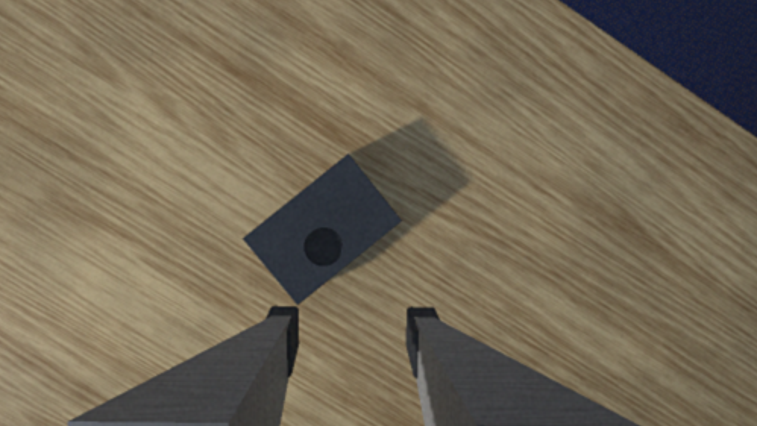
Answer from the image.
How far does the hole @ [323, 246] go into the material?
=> about 1 cm
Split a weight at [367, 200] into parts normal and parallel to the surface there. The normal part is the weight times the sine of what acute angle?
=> about 90°
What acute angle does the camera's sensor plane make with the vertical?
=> about 81°
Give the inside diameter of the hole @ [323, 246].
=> about 2 cm
